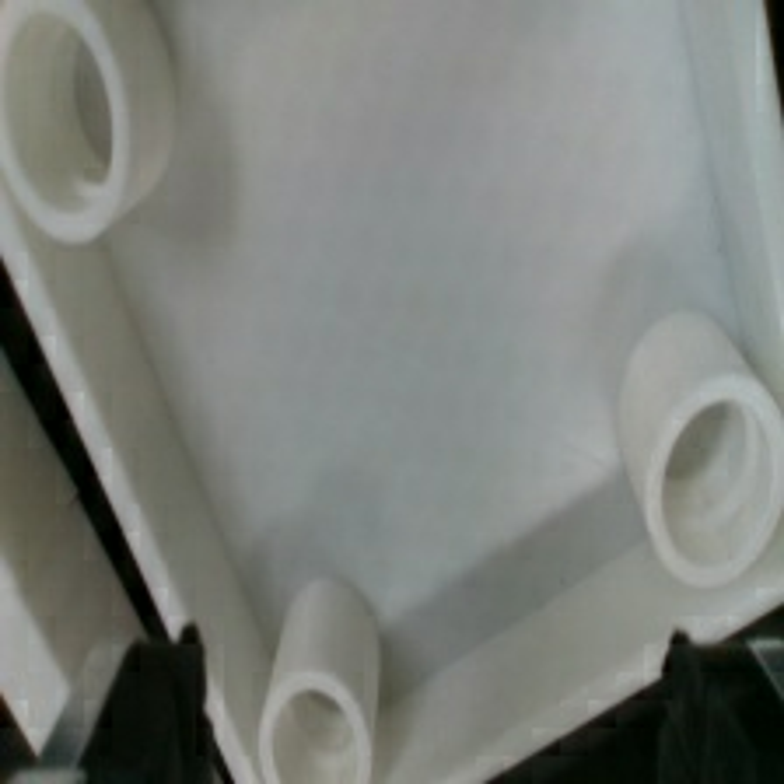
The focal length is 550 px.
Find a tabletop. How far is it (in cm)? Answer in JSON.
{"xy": [421, 316], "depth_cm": 16.2}
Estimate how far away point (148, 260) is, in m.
0.162
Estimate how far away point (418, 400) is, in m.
0.168
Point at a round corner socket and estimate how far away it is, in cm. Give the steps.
Pixel: (323, 666)
Edge pixels: (270, 680), (375, 688)
Span in pixels = √((375 − 270)² + (688 − 680)²) = 105 px
Actual span ≈ 3.3 cm
Depth = focal length × actual span / span in pixels = 550 × 3.3 / 105 = 17.3 cm
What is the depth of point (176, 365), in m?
0.169
